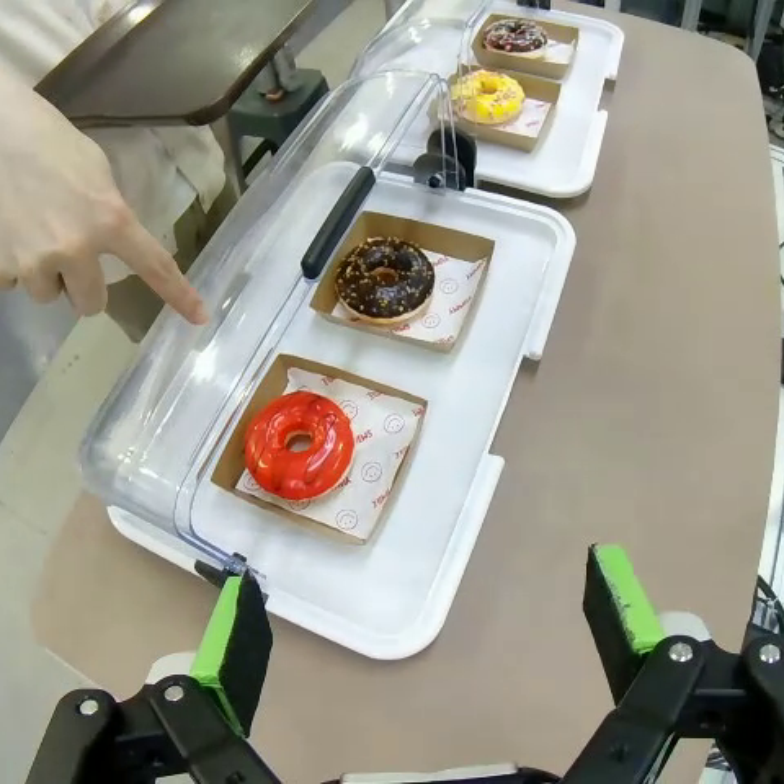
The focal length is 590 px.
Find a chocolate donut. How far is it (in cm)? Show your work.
Position in the image: (384, 278)
Opposite edges: (335, 280), (433, 280)
Size in pixels = 433 − 335 = 98 px
True size ≈ 9.1 cm
Depth = focal length × true size ÷ size in pixels = 590 × 9.1 ÷ 98 = 54.8 cm
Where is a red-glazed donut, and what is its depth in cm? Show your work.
Position in the image: (291, 474)
Opposite edges: (245, 446), (353, 446)
Size in pixels = 353 − 245 = 108 px
True size ≈ 8.7 cm
Depth = focal length × true size ÷ size in pixels = 590 × 8.7 ÷ 108 = 47.5 cm
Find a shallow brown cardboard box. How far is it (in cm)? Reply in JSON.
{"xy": [229, 469], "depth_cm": 48.0}
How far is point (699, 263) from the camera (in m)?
0.56
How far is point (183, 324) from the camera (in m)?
0.35
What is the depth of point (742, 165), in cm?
62.2
